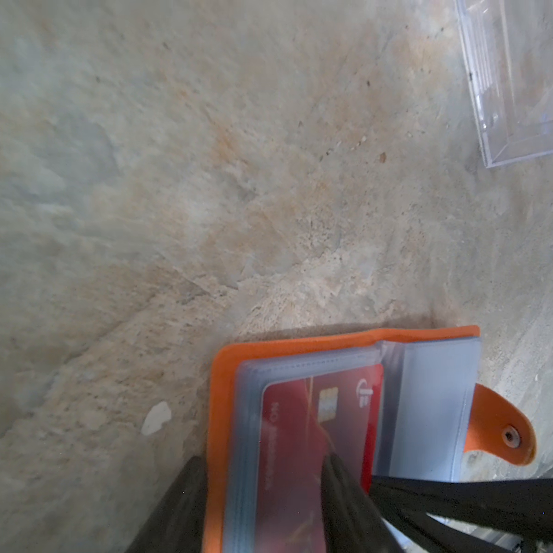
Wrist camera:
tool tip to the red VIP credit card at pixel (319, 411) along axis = 1.5 cm.
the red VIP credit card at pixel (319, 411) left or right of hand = Right.
